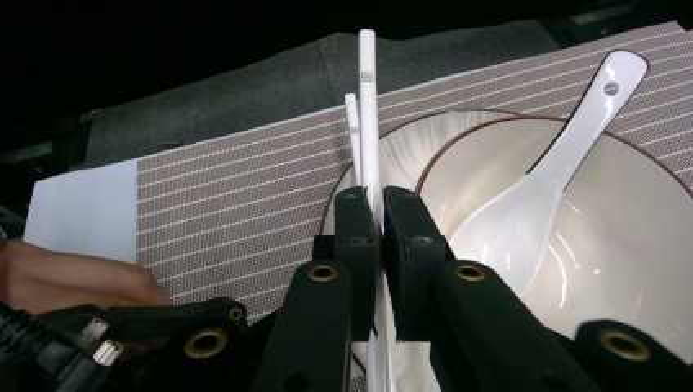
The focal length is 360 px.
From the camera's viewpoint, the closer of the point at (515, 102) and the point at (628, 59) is the point at (628, 59).
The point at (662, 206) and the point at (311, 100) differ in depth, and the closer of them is the point at (662, 206).
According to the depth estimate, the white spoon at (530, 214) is 0.171 m from the camera.
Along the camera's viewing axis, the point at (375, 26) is 1.162 m out.
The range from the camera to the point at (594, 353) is 0.053 m.
